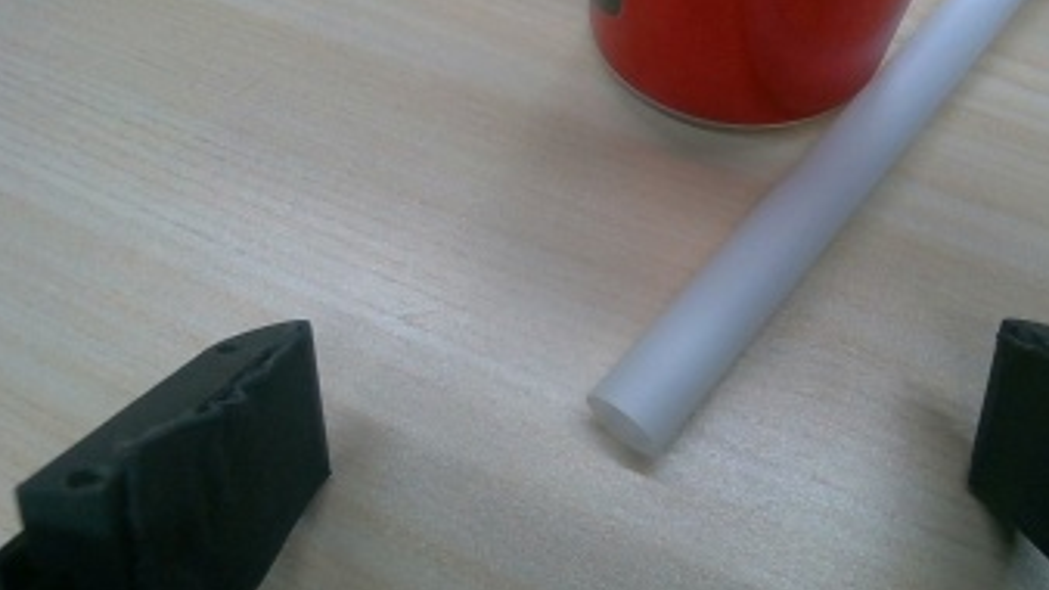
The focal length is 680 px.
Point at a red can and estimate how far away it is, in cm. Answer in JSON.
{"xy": [749, 7], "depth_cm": 10.2}
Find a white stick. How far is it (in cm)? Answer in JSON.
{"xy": [671, 367], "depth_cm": 9.7}
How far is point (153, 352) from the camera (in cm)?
10.6
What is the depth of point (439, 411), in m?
0.101
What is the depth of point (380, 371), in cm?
10.4
